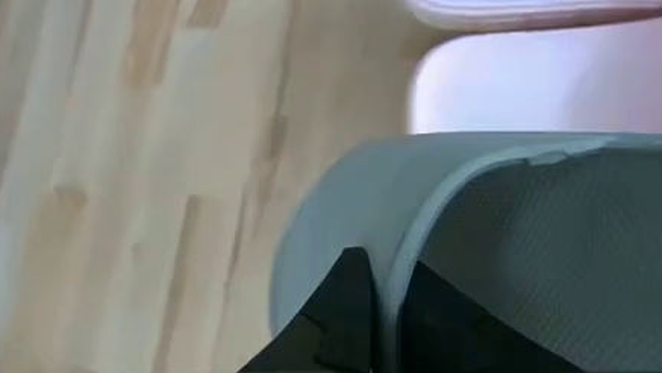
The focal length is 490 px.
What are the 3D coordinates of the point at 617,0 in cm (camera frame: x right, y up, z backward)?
(13.6, 8.8, -22.9)

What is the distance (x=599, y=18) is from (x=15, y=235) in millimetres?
432

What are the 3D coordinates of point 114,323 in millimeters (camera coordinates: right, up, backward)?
(-156, -99, -358)

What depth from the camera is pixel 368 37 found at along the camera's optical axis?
34.1cm

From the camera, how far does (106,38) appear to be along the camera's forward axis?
16.06 inches

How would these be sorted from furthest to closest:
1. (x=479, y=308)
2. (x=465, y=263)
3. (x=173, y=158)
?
(x=173, y=158), (x=465, y=263), (x=479, y=308)

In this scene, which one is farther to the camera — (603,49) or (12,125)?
(12,125)

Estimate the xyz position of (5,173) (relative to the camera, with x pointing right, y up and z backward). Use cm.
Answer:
(-27.1, 1.1, -41.3)

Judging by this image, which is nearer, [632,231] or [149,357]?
[632,231]

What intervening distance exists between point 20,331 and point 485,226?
38.1cm

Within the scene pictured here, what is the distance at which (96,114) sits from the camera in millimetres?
397

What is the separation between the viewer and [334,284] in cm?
8.7

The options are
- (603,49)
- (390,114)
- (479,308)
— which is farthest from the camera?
(390,114)

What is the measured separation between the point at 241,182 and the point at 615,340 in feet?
0.843

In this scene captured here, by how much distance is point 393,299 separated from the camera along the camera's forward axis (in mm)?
84

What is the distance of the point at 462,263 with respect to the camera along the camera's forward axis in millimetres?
144

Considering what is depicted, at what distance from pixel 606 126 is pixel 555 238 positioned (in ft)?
0.345

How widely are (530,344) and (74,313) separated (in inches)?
14.98

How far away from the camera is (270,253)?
0.332 m

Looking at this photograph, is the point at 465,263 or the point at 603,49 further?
the point at 603,49

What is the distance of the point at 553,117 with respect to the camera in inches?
8.97

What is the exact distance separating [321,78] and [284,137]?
49 mm

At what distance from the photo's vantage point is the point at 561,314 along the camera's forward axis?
14.4cm
